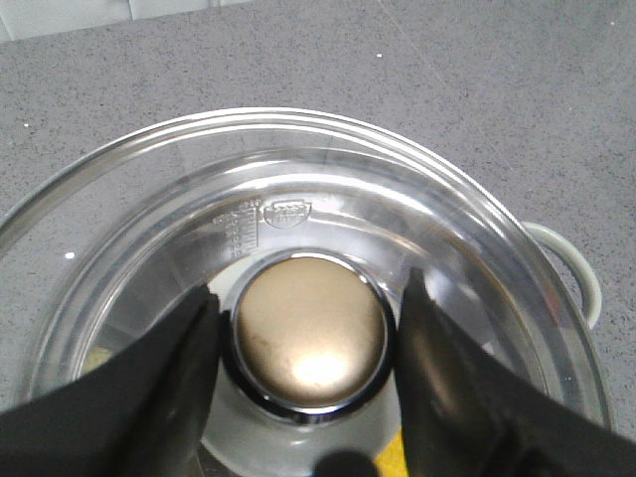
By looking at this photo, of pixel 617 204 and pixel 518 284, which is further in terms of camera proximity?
pixel 617 204

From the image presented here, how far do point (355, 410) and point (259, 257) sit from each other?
0.047 metres

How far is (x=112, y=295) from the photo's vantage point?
18.8 cm

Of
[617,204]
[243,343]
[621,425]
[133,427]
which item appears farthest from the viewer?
[617,204]

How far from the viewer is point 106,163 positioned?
7.01 inches

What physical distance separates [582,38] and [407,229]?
0.542 metres

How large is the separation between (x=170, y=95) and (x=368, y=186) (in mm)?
346

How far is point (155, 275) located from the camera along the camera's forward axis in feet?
0.625

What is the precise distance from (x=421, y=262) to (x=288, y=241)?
2.09 inches

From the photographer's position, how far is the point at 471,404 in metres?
0.079

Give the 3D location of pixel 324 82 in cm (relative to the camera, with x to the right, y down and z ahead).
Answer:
(0.6, -13.9, 50.7)

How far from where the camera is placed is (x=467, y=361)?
0.086 m

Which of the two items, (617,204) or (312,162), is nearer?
(312,162)

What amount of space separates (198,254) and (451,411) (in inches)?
5.07

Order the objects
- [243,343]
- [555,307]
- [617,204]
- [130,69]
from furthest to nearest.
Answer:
[130,69]
[617,204]
[555,307]
[243,343]

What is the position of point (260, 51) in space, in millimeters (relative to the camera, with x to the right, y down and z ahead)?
(-62, -178, 526)

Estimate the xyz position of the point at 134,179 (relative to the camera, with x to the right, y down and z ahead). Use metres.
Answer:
(-0.156, -0.031, 0.414)

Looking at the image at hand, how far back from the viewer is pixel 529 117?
19.91 inches

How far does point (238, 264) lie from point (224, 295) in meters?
0.013

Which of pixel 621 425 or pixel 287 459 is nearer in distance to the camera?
pixel 287 459

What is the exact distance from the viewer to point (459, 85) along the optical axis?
20.66 inches

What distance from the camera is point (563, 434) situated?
0.219 feet

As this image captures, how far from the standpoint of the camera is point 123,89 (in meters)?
0.473
